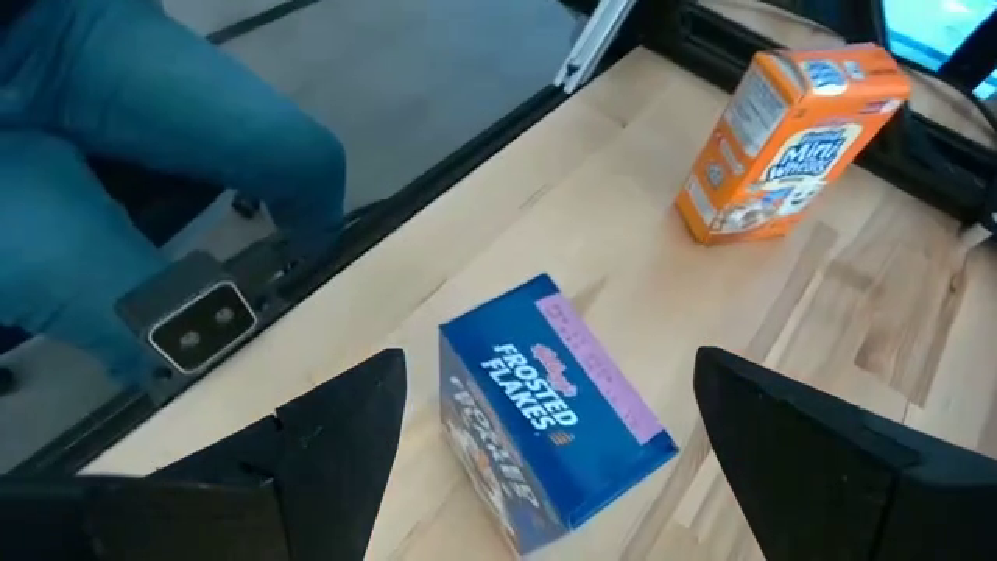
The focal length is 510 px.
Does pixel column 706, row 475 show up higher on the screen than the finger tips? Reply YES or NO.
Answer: NO
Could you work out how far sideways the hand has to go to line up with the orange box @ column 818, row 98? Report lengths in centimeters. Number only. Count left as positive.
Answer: -14
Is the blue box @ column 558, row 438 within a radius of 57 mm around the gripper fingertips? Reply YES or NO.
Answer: YES
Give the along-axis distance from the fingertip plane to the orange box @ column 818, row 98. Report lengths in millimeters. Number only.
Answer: 169
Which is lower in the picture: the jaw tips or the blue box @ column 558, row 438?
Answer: the blue box @ column 558, row 438
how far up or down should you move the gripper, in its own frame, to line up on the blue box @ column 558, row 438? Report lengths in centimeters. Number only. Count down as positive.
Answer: 4
